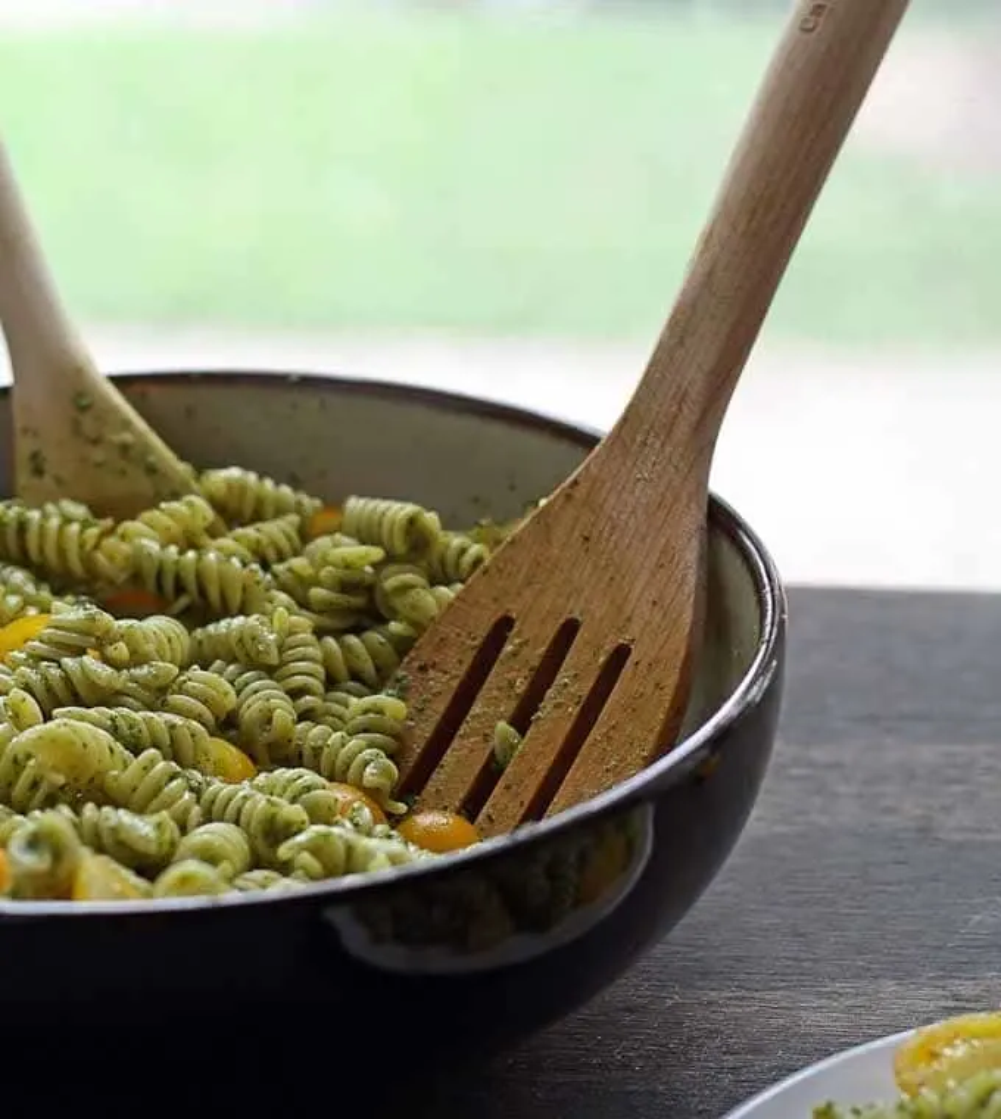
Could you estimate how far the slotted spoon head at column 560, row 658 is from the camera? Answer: Approx. 68.4 cm
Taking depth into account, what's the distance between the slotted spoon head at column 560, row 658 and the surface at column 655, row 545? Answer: Approx. 3.6 cm
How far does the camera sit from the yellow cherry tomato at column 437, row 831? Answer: Approx. 64.3 cm
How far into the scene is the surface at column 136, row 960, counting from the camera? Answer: Approx. 51.7 cm
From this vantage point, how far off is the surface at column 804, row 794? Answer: Approx. 73.8 cm
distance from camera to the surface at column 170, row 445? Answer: Approx. 77.6 cm
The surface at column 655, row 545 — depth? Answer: Approx. 67.6 cm
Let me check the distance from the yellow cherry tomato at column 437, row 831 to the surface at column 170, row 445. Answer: Approx. 17.7 cm
